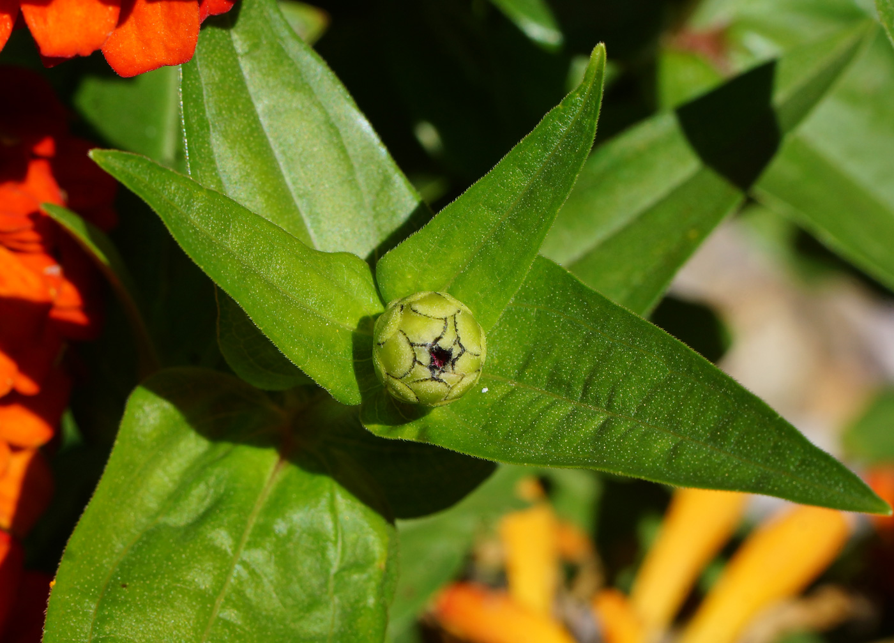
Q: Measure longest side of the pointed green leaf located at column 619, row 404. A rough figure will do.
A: 0.05m
